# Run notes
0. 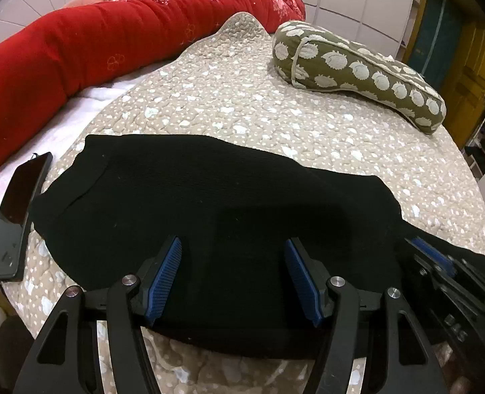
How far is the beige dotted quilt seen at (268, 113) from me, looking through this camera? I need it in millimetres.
245 millimetres
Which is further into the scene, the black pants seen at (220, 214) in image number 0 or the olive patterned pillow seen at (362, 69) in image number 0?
the olive patterned pillow
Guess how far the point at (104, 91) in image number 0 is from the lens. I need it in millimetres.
243 millimetres
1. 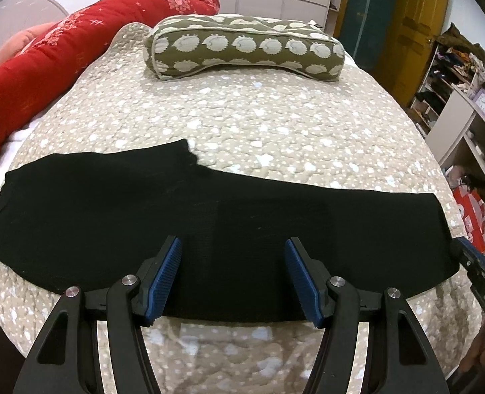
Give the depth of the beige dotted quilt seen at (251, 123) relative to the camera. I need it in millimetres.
248 millimetres
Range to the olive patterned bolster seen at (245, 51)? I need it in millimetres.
298 millimetres
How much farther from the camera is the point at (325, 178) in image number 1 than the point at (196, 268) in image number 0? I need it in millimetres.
94 millimetres
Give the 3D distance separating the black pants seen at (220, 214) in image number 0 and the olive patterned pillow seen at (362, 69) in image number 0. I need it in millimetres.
336 millimetres
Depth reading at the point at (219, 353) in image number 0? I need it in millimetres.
96 millimetres
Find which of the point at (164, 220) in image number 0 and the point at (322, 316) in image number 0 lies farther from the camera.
the point at (164, 220) in image number 0
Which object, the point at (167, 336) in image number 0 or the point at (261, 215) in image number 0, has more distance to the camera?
the point at (261, 215) in image number 0
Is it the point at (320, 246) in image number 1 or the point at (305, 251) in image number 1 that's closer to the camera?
the point at (305, 251) in image number 1
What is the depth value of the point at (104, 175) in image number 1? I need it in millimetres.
148 millimetres
